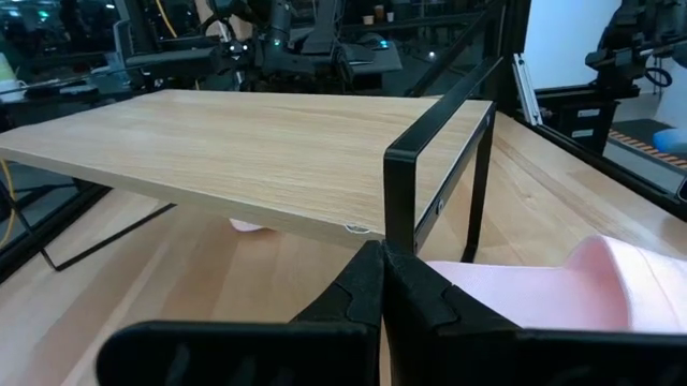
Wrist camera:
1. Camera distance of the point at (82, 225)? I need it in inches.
17.8
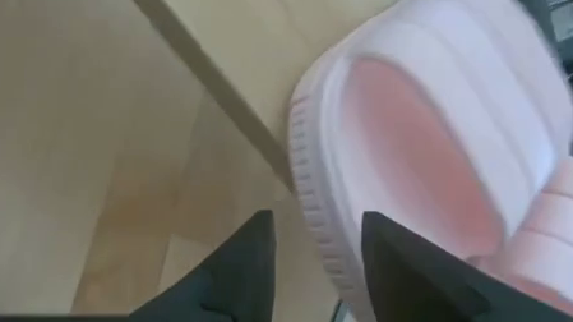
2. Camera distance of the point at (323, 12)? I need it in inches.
7.7
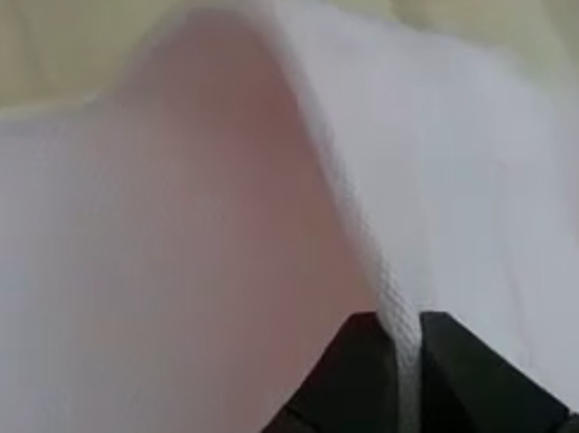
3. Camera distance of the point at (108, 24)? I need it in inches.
7.4
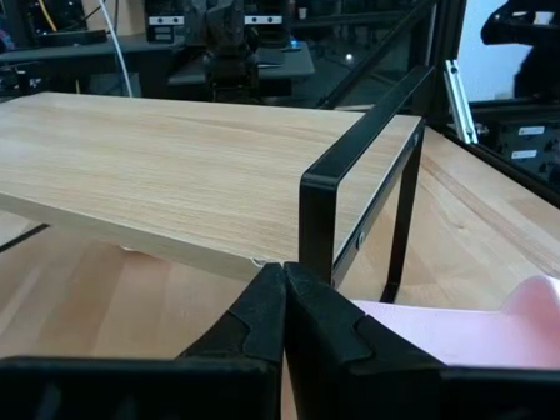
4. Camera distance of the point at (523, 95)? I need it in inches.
31.2
